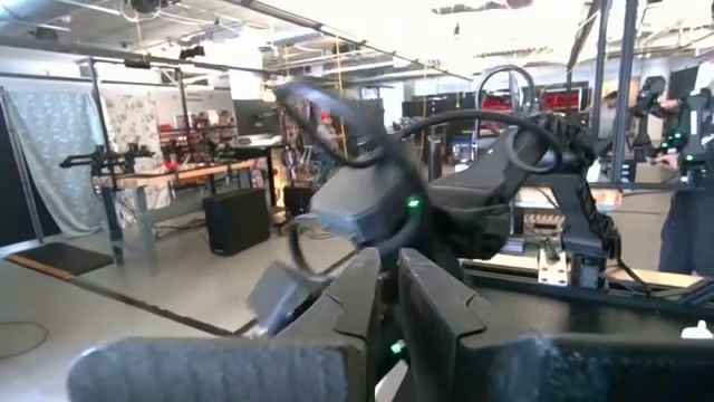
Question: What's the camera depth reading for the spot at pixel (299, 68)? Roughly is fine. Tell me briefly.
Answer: The spot at pixel (299, 68) sits about 5.2 m away.

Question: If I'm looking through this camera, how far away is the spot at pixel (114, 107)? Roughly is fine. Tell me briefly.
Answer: Somewhere near 3.8 m.

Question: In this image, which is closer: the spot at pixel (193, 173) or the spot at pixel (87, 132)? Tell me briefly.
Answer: The spot at pixel (193, 173), I think.

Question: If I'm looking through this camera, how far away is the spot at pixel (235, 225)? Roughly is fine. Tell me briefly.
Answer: Estimated at 3.5 m.

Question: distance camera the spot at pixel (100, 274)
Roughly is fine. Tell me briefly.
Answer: Somewhere near 3.1 m.

